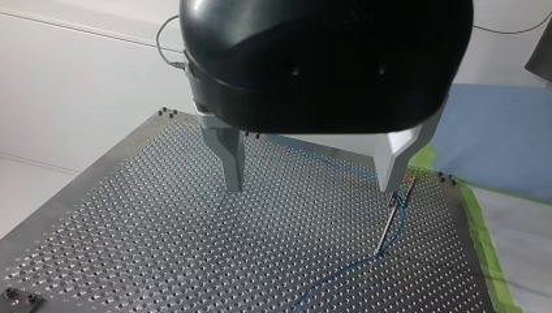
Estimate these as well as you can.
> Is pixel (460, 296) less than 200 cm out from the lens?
Yes.
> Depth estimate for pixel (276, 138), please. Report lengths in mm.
Somewhere near 1071 mm.
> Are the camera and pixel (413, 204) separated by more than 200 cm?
No.
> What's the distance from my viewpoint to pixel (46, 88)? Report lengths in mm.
1671 mm, roughly.
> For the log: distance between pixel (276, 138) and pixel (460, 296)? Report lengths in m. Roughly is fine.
I'd say 0.59 m.
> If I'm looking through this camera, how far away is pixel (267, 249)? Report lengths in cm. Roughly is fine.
Around 69 cm.
